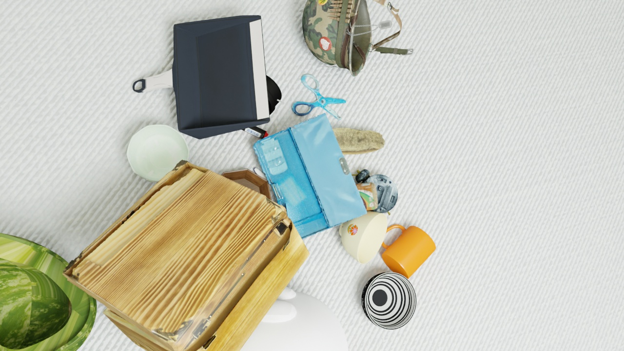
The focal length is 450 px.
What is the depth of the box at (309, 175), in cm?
93.6
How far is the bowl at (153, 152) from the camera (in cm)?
90.1
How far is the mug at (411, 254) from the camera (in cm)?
101.3
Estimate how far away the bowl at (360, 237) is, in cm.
97.9
